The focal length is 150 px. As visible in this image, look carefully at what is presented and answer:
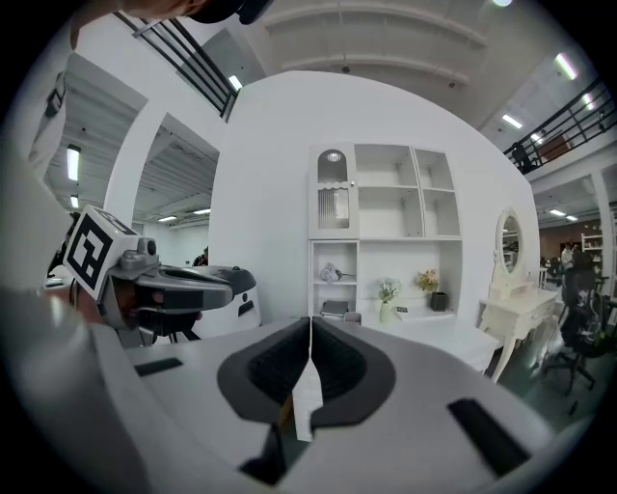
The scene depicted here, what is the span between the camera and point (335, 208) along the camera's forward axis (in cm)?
84.6

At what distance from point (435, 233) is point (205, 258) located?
9.745 ft

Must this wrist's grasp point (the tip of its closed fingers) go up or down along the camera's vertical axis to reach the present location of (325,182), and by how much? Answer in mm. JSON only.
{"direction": "up", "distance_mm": 451}

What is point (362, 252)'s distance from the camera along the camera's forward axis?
1.060 metres

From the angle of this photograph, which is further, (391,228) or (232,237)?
(232,237)

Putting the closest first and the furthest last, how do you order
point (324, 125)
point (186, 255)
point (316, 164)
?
point (316, 164)
point (324, 125)
point (186, 255)

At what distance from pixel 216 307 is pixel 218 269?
2.892 feet

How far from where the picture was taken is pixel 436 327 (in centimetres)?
62.7

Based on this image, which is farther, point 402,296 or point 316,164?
point 402,296

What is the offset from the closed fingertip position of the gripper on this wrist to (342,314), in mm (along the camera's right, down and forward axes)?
(189, 342, 694)

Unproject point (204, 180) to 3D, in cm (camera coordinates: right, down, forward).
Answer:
(-209.3, -129.0, 233.9)

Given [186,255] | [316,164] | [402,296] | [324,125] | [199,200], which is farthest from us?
[186,255]

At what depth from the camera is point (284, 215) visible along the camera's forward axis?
117.4 centimetres

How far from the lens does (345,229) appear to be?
2.704 feet

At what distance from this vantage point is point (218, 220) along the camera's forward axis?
4.432ft

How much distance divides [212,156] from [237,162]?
588 mm

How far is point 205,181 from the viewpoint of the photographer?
237.3cm

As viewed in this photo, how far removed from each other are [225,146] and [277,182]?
1.017 m

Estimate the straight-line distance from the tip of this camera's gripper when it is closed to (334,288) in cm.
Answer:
102.4

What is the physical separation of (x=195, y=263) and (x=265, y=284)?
67.95 inches

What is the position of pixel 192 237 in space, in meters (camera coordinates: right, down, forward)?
(-4.145, -0.309, 4.232)

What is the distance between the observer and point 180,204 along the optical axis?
330.8cm

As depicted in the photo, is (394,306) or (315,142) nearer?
(394,306)

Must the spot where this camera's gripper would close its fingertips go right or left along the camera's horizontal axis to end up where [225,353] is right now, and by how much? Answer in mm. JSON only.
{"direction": "left", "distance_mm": 28}

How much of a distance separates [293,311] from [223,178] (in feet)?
5.059

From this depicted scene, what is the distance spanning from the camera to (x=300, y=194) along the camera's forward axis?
1.148 m

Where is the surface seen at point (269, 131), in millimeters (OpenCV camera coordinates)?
(-440, -1199, 1257)
